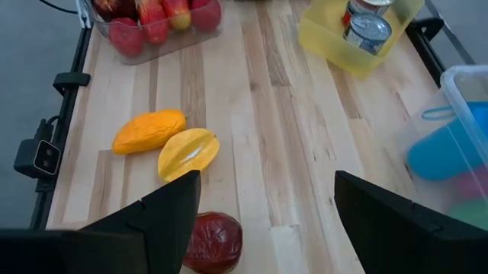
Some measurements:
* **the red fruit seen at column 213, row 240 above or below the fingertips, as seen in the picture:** below
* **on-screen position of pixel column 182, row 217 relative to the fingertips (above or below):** below
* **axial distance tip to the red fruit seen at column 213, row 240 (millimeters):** 135
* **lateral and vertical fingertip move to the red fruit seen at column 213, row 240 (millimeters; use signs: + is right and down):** (-48, 160)
